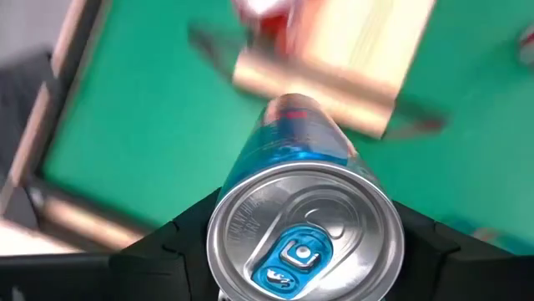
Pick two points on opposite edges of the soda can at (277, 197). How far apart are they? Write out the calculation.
Physical size ≈ 4.5 cm
Opposite edges: (219, 197), (386, 197)
Size in the image = 386 − 219 = 167 px
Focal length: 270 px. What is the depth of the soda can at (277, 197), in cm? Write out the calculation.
Distance = focal length × physical size / size in the image = 270 × 4.5 / 167 = 7.3 cm
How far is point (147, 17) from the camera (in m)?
0.377
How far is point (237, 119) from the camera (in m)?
0.368
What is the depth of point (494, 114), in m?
0.362
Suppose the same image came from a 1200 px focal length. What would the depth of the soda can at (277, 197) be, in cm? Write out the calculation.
Distance = focal length × physical size / size in the image = 1200 × 4.5 / 167 = 32.3 cm
